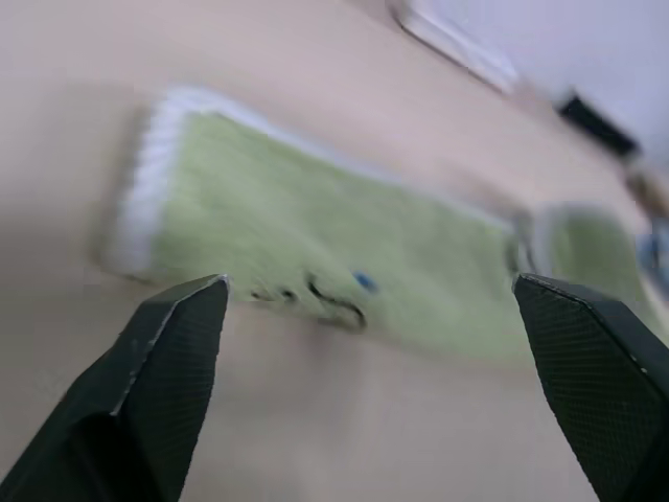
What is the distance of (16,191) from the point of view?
120mm

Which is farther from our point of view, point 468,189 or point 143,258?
point 468,189

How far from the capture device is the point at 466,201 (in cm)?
27.8

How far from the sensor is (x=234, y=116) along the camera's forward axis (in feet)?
0.621

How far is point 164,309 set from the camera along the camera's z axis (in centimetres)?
7.1

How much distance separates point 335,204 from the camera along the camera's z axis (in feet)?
0.632

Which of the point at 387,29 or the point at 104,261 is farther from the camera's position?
the point at 387,29

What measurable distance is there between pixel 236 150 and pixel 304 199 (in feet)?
0.118

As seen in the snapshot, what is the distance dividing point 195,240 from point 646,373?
0.123 metres

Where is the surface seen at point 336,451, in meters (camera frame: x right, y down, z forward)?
(0.001, 0.060, 0.125)

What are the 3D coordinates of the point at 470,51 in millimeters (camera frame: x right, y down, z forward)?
(175, -259, 525)

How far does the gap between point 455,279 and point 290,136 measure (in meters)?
0.111

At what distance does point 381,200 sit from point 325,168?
0.034m

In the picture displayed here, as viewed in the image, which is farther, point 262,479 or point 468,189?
point 468,189

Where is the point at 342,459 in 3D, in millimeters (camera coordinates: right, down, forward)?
(2, 62, 124)

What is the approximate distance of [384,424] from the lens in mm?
139

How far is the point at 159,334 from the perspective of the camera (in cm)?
6.5

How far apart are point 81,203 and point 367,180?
13.6cm

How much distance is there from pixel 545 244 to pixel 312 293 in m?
0.176

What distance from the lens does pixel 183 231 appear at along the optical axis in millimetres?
138

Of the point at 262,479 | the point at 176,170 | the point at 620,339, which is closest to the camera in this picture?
the point at 620,339

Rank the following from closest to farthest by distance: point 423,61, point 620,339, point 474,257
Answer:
point 620,339 < point 474,257 < point 423,61

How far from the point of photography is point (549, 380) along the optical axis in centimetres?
8.7
